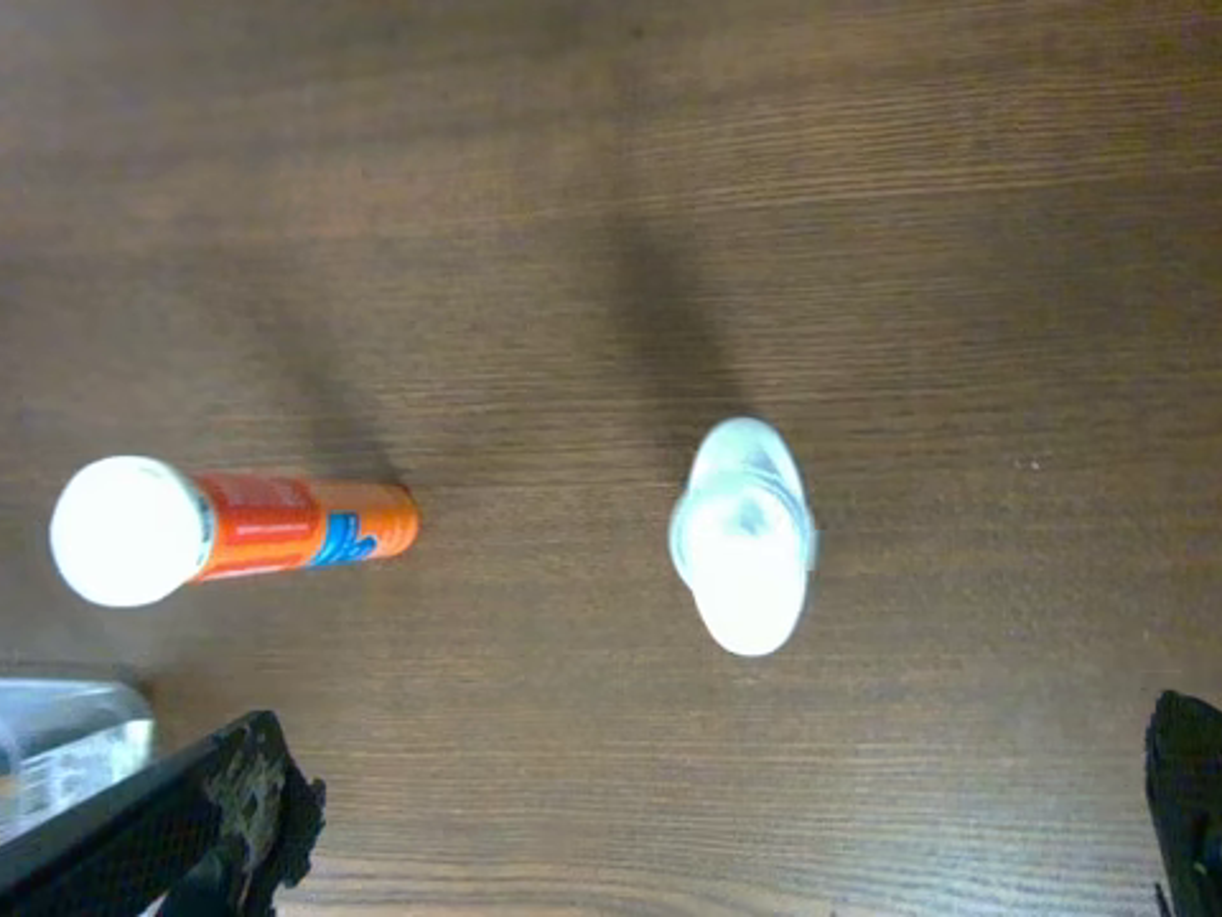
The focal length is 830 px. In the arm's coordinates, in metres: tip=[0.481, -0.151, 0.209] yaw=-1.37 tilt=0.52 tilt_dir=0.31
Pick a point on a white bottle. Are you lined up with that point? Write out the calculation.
White bottle: pixel (739, 523)
Spot straight below the gripper: (724, 598)
Offset right in the image ≈ 0.006 m
Offset up in the image ≈ 0.027 m
Image right, in the arm's axes = (cos(yaw), sin(yaw)) = (cos(-1.37), sin(-1.37)) = (0.199, -0.980)
Image up, in the arm's axes = (-sin(yaw), cos(yaw)) = (0.980, 0.199)
Move = offset right · image right + offset up · image up = 0.006 · (0.199, -0.980) + 0.027 · (0.980, 0.199) = (0.028, -0.001) m
Target = tip + move = (0.481, -0.151) + (0.028, -0.001) = (0.509, -0.152) m
Distance to move = √(0.028² + (-0.001)²) = 0.028 m
Lined up (within 0.02 m)? 0.028 ≥ 0.02, so no
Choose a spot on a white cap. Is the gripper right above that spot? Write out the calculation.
White cap: pixel (128, 533)
Spot straight below the gripper: (724, 598)
Offset right in the image ≈ -0.134 m
Offset up in the image ≈ 0.024 m
Image right, in the arm's axes = (cos(yaw), sin(yaw)) = (cos(-1.37), sin(-1.37)) = (0.199, -0.980)
Image up, in the arm's axes = (-sin(yaw), cos(yaw)) = (0.980, 0.199)
Move = offset right · image right + offset up · image up = -0.134 · (0.199, -0.980) + 0.024 · (0.980, 0.199) = (-0.003, 0.136) m
Target = tip + move = (0.481, -0.151) + (-0.003, 0.136) = (0.478, -0.015) m
Distance to move = √((-0.003)² + 0.136²) = 0.136 m
Lined up (within 0.02 m)? 0.136 ≥ 0.02, so no
